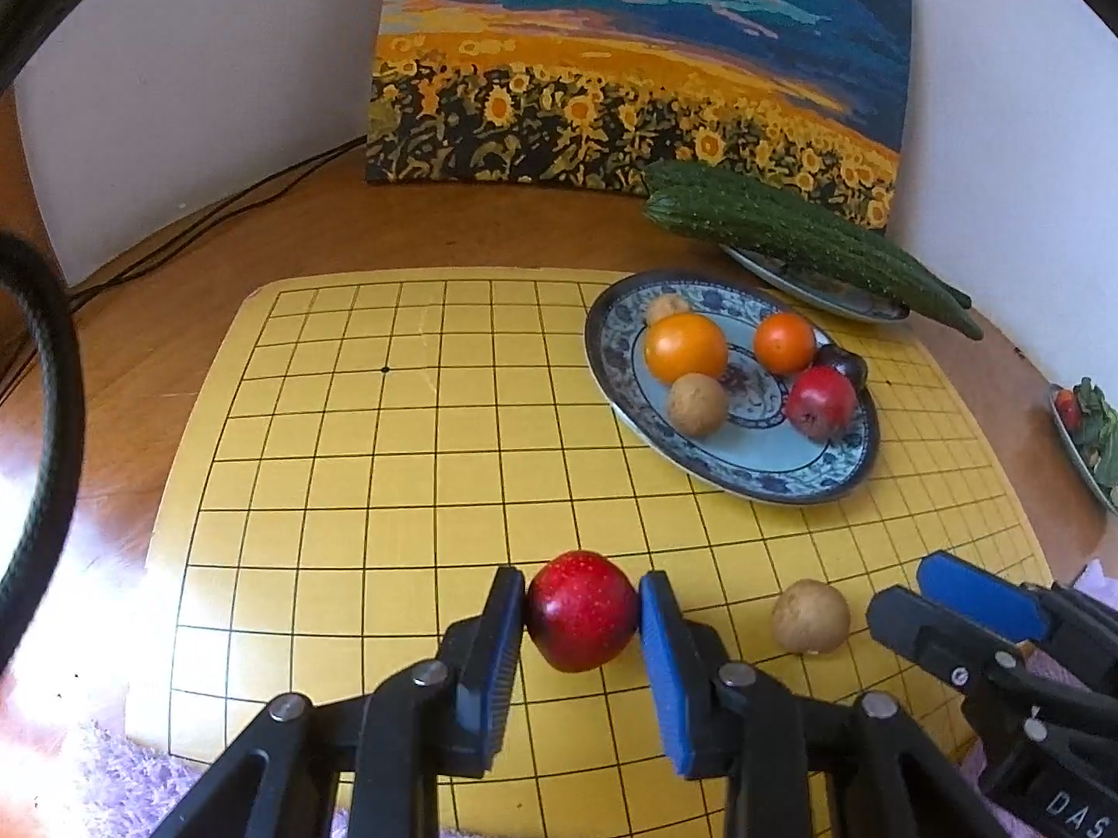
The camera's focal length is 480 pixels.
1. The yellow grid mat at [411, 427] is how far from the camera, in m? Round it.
That's 0.18 m.
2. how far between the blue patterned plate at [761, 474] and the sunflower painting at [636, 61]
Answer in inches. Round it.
Estimated: 13 in.
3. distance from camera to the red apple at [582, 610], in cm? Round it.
Looks like 11 cm.
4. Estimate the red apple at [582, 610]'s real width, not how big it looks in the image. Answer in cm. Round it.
Maybe 3 cm.
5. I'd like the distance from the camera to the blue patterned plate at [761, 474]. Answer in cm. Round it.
Close to 18 cm.
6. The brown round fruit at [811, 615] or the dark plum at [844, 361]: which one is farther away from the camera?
The dark plum is further away.
